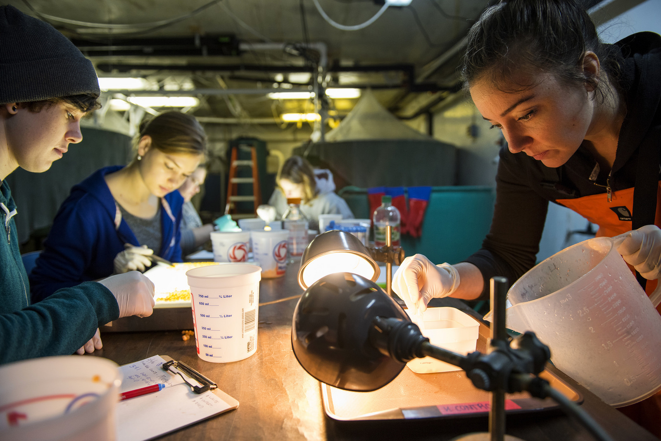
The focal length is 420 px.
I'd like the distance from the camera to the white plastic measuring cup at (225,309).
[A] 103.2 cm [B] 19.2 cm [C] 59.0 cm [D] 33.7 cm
C
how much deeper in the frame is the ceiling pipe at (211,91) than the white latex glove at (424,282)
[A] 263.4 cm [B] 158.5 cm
A
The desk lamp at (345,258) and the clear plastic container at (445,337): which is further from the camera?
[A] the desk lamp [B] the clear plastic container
A
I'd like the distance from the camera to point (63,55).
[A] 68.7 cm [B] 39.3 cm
A
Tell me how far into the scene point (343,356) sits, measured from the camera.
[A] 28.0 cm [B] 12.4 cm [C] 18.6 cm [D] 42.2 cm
D
